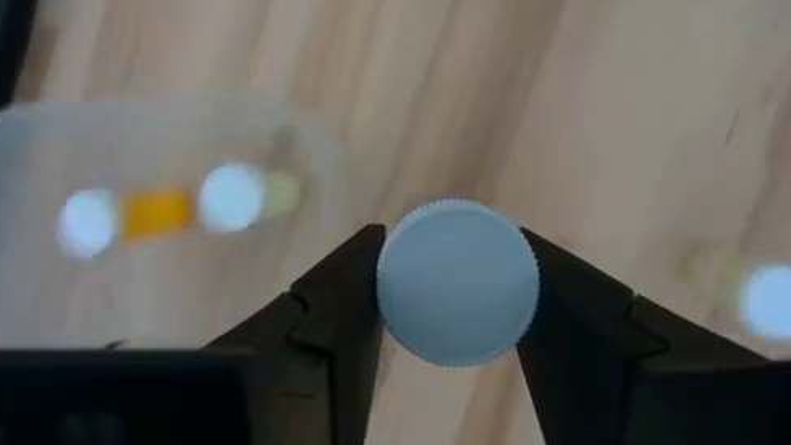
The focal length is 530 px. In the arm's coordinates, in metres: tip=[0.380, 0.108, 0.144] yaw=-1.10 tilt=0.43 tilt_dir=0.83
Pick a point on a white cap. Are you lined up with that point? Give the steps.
White cap: pixel (458, 280)
Going straight down, the gripper lands at: (455, 256)
Gap right in the picture: about 0.003 m
Gap up in the picture: about 0.000 m
Picture right, in the arm's axes = (cos(yaw), sin(yaw)) = (cos(-1.10), sin(-1.10)) = (0.454, -0.891)
Picture up, in the arm's axes = (-sin(yaw), cos(yaw)) = (0.891, 0.454)
Move = gap right * picture right + gap up * picture up = 0.003 * (0.454, -0.891) + 0.000 * (0.891, 0.454) = (0.001, -0.003) m
New position = tip + move = (0.380, 0.108) + (0.001, -0.003) = (0.381, 0.105) m
Length of the move = sqrt(0.001^2 + (-0.003)^2) = 0.003 m
Lined up (within 0.02 m)? 0.003 < 0.02, so yes
